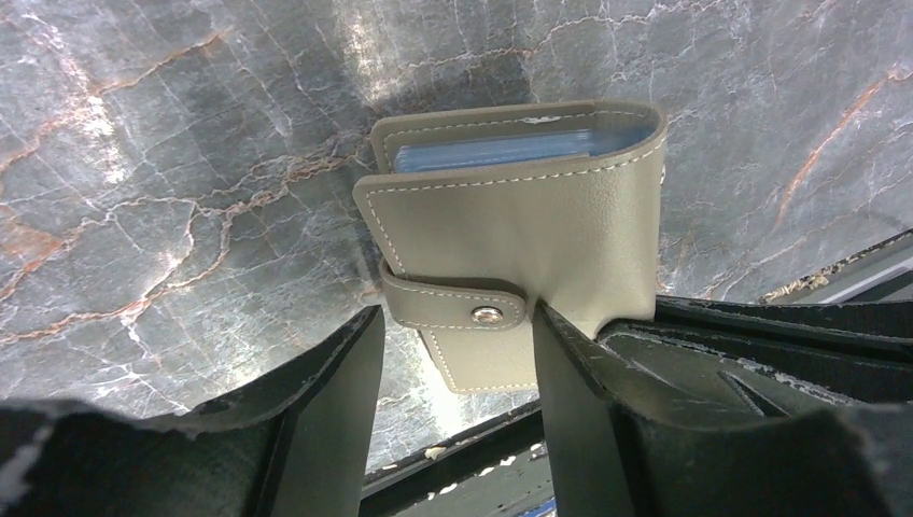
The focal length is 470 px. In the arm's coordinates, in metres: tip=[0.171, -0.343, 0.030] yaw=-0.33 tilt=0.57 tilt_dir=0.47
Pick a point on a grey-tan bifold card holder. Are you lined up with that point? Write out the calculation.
Grey-tan bifold card holder: pixel (508, 198)
Spot straight below the gripper: (457, 317)
Error right in the picture ≈ 0.004 m
Error up in the picture ≈ 0.046 m
Picture right, in the arm's axes = (cos(yaw), sin(yaw)) = (cos(-0.33), sin(-0.33)) = (0.946, -0.324)
Picture up, in the arm's axes = (-sin(yaw), cos(yaw)) = (0.324, 0.946)
Move = error right * picture right + error up * picture up = 0.004 * (0.946, -0.324) + 0.046 * (0.324, 0.946) = (0.019, 0.042) m
New position = tip + move = (0.171, -0.343) + (0.019, 0.042) = (0.190, -0.301) m
Distance to move = sqrt(0.019^2 + 0.042^2) = 0.046 m
Lined up (within 0.02 m)? 0.046 >= 0.02, so no
